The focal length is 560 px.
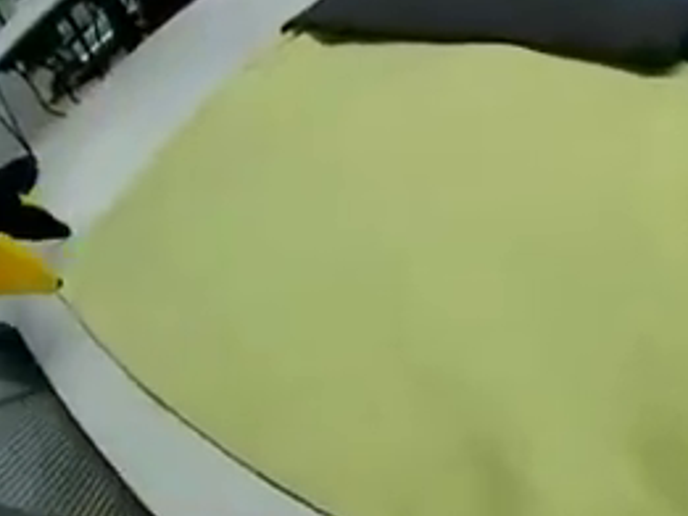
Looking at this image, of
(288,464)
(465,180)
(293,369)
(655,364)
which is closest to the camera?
(655,364)

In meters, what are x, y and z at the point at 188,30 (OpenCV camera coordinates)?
(-0.194, -0.250, 0.582)

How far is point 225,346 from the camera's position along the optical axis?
0.223 meters

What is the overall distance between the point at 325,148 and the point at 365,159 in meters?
0.030

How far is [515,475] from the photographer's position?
0.139 m

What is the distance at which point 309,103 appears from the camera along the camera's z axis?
0.319 m

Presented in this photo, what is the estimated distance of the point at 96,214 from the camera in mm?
368

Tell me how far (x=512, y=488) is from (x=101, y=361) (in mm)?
211

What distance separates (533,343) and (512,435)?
31mm

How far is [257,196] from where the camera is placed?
28.1 centimetres

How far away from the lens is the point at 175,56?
1.726 ft

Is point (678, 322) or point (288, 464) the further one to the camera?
point (288, 464)

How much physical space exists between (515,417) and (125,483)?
0.536ft

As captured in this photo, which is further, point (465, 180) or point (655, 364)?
point (465, 180)

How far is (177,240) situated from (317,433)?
0.498 feet

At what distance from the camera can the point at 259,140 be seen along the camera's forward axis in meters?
0.317

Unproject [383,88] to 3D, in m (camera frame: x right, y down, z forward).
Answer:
(0.018, -0.093, 0.298)

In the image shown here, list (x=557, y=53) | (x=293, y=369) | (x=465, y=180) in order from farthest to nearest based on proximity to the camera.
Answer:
(x=557, y=53)
(x=465, y=180)
(x=293, y=369)

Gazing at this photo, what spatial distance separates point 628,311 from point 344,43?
27.6cm

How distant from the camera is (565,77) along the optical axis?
241 mm

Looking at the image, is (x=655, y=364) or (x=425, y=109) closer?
(x=655, y=364)

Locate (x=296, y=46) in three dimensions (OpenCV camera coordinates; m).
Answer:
(-0.043, -0.151, 0.386)

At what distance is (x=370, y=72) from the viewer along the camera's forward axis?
0.316 metres
